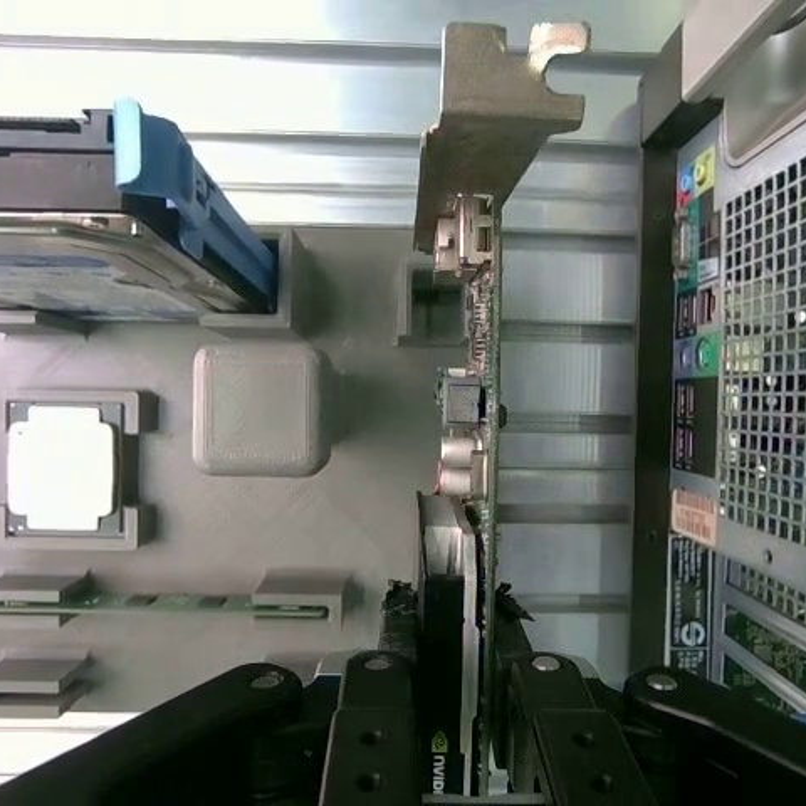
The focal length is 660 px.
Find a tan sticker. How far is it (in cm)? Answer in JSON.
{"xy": [694, 512], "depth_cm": 25.1}
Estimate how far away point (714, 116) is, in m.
0.241
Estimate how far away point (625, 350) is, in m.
0.290
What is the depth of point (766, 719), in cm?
9.1
